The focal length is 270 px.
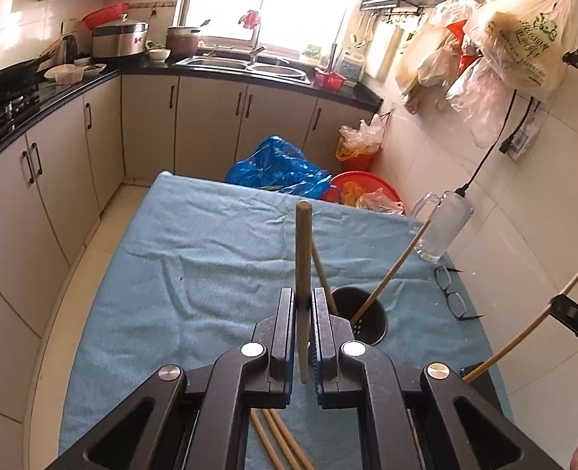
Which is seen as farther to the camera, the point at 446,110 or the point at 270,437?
the point at 446,110

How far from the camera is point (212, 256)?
428 millimetres

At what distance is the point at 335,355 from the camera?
0.080 meters

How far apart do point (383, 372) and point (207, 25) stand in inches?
75.05

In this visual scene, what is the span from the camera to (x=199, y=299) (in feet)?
1.203

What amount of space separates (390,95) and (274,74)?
0.628m

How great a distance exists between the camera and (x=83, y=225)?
3.529 feet

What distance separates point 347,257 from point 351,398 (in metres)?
0.448

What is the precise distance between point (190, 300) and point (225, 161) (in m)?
1.269

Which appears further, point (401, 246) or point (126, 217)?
point (126, 217)

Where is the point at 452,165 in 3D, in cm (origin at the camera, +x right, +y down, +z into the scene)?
(53.9, -22.8, 75.5)

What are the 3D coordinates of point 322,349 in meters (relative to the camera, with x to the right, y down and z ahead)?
(0.011, 0.038, 0.083)

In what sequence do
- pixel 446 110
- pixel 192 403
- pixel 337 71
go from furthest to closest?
1. pixel 337 71
2. pixel 446 110
3. pixel 192 403

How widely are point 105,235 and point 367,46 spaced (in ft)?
6.352

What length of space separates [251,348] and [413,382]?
5.2 centimetres

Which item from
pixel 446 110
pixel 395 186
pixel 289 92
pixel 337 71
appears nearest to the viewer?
pixel 446 110

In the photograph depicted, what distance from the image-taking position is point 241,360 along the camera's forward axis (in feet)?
0.247

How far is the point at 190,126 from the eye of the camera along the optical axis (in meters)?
1.329

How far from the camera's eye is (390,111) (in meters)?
1.182

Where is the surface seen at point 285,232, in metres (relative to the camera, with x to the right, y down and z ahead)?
(-0.007, -0.005, 0.514)

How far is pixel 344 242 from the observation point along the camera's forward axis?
1.755 feet

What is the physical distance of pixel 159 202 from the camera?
1.581 ft

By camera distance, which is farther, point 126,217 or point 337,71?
point 337,71
